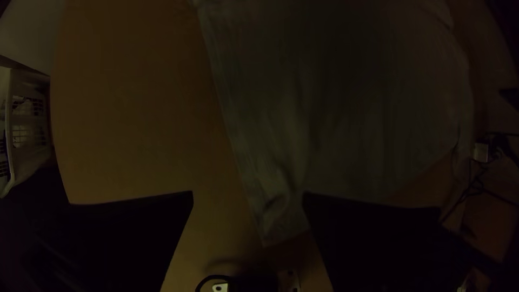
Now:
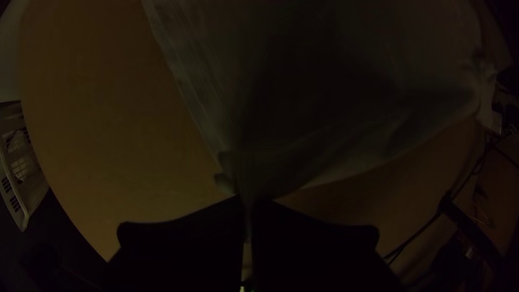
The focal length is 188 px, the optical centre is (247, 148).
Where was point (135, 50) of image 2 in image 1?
[185, 45]
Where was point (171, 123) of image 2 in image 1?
[202, 104]
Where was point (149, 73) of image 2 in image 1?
[193, 64]
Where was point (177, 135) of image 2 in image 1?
[204, 115]
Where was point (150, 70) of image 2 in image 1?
[194, 62]
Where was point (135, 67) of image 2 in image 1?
[182, 57]
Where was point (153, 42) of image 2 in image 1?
[201, 42]
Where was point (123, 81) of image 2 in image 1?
[169, 65]
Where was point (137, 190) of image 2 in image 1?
[150, 159]
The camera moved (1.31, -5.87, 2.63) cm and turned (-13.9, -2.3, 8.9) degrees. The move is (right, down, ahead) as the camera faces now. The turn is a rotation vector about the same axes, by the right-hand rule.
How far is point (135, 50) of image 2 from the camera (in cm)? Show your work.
Match in image 1: (185, 45)
Lens distortion: too large to triangulate
Estimated depth ~ 12.1 cm
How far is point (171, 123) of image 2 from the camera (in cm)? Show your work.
Match in image 1: (202, 104)
Lens distortion: too large to triangulate
Estimated depth ~ 14.1 cm
